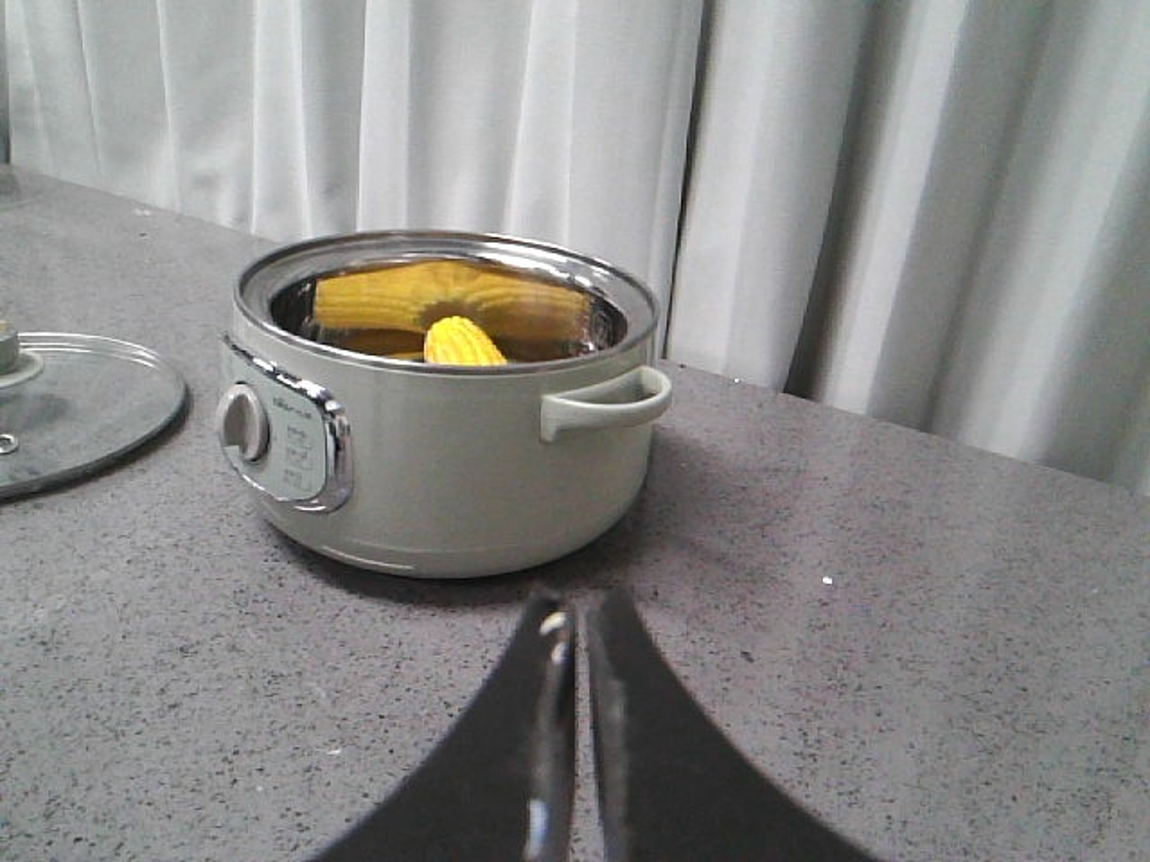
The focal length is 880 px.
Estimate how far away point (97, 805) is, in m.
0.337
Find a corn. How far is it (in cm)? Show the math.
Location: (466, 338)
Edges: (424, 341), (493, 341)
Span in the image = 493 - 424 = 69 px
Actual span ≈ 4.2 cm
Depth = focal length × actual span / span in the image = 880 × 4.2 / 69 = 53.6 cm
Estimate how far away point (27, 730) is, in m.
0.364
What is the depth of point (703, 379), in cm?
76.0
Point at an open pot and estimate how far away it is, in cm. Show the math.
Location: (441, 433)
Edges: (220, 404), (669, 404)
Span in the image = 669 - 220 = 449 px
Actual span ≈ 22.5 cm
Depth = focal length × actual span / span in the image = 880 × 22.5 / 449 = 44.1 cm
